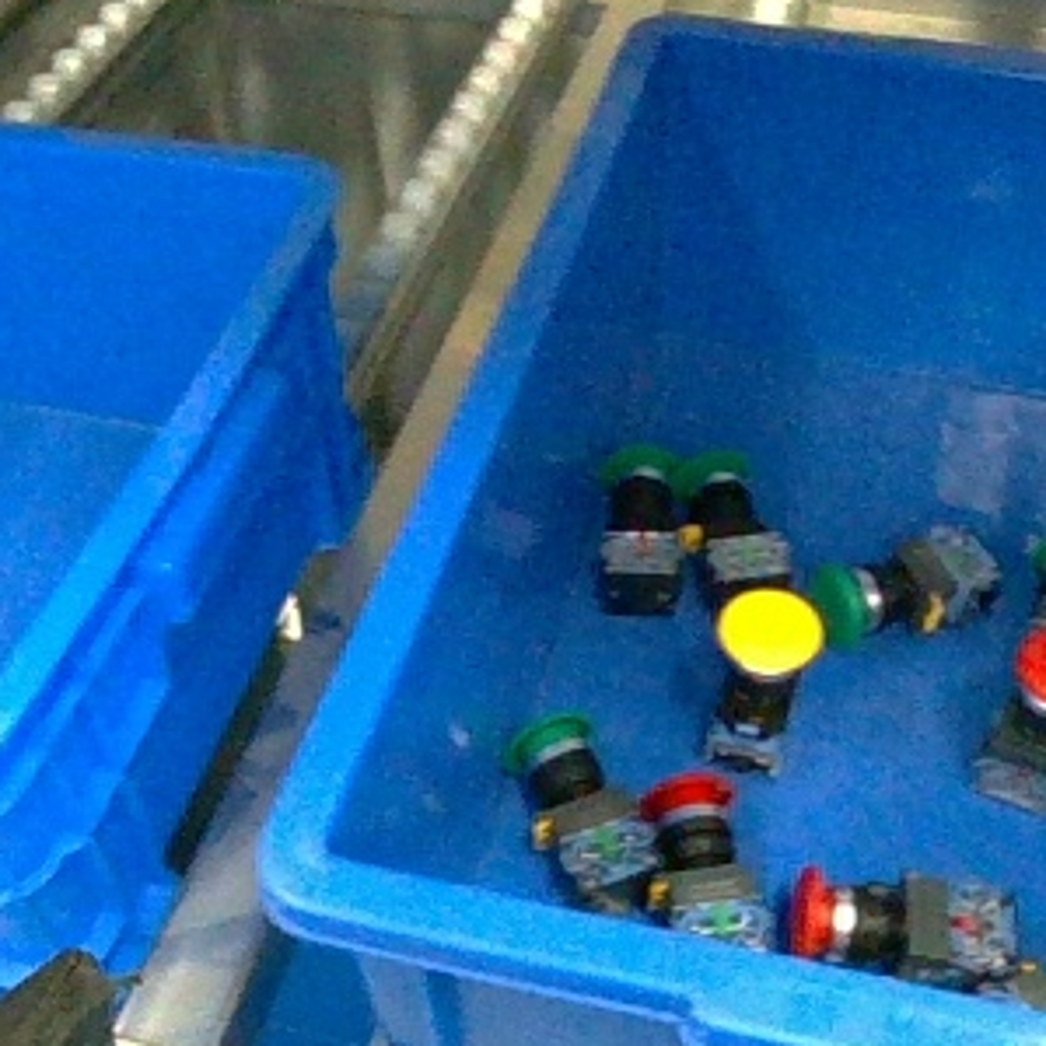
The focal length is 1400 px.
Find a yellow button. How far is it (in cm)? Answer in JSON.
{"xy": [771, 631], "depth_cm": 52.6}
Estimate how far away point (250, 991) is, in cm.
49.5
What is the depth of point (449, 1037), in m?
0.41
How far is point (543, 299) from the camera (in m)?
0.50
